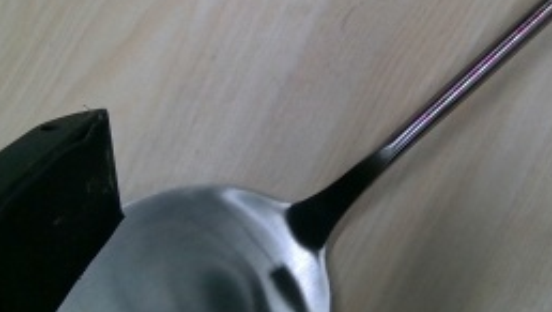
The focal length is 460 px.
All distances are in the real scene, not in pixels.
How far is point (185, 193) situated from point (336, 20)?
7.7 cm

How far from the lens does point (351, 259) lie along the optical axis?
0.468 ft

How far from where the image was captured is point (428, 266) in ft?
0.449

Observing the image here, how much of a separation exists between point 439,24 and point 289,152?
2.52 inches

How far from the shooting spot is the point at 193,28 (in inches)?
6.55

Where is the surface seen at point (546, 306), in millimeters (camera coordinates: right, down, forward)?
(76, 43, 127)

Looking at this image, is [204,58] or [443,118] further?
[204,58]

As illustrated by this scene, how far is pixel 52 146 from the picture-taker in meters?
0.078

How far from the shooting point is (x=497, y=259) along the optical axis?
13.2 centimetres

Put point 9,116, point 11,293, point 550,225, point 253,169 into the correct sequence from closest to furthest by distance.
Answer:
point 11,293, point 550,225, point 253,169, point 9,116

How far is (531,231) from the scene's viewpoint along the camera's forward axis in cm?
13.0

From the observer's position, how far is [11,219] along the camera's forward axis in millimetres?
66

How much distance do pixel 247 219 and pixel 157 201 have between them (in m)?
0.031

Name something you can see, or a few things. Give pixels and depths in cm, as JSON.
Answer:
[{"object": "steel spoon", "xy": [212, 287], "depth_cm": 14.9}]

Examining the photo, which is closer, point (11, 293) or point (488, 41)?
point (11, 293)

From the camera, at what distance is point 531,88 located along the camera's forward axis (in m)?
0.135

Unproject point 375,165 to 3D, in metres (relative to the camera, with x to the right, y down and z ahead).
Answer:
(0.031, 0.003, 0.142)

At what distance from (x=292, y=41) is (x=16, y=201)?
0.108 metres
